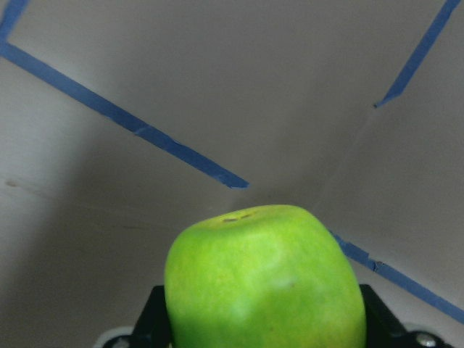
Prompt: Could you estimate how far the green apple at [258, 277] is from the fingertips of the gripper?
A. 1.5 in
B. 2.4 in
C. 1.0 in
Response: A

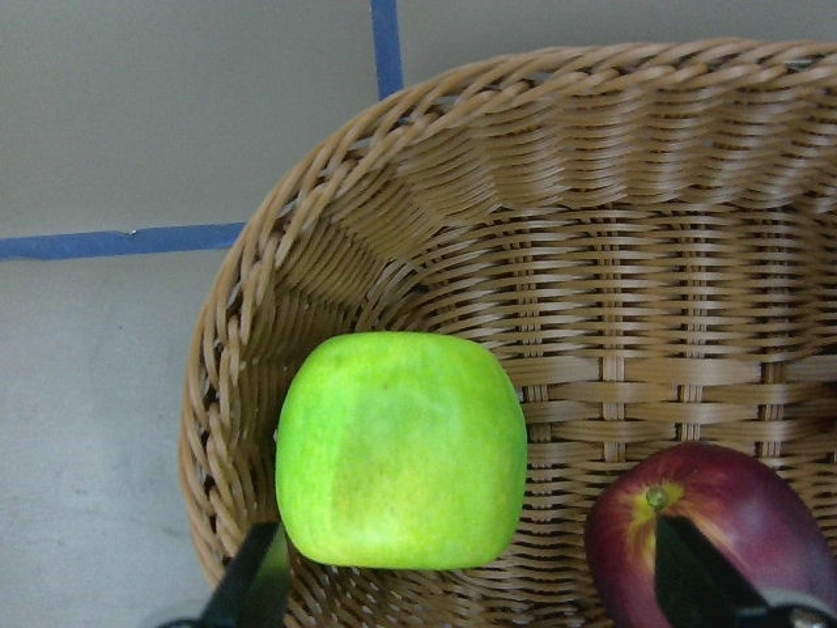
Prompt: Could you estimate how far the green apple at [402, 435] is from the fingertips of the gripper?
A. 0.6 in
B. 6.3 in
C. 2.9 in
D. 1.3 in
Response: D

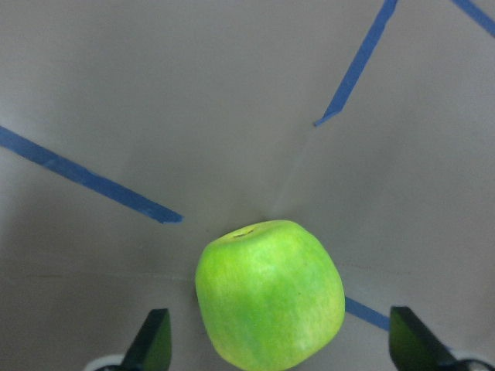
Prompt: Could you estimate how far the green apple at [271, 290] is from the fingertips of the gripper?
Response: 0.6 in

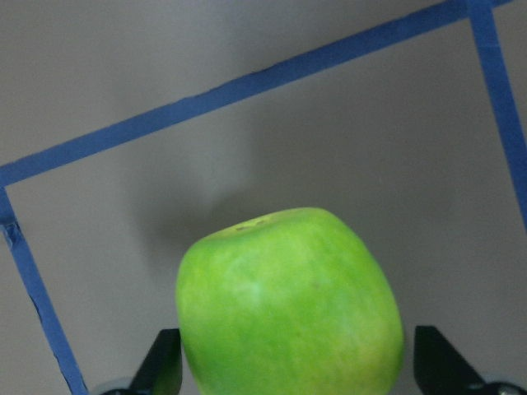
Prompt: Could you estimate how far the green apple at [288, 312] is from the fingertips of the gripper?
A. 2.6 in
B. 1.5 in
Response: B

